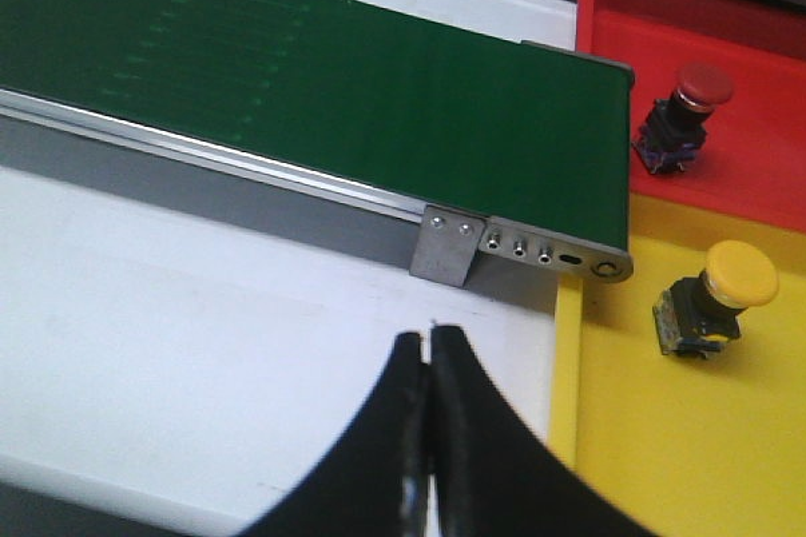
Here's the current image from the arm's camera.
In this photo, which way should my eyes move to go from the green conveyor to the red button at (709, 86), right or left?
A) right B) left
A) right
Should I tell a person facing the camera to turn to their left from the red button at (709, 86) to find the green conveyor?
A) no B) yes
A) no
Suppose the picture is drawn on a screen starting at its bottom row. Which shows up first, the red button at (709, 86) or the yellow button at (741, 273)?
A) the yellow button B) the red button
A) the yellow button
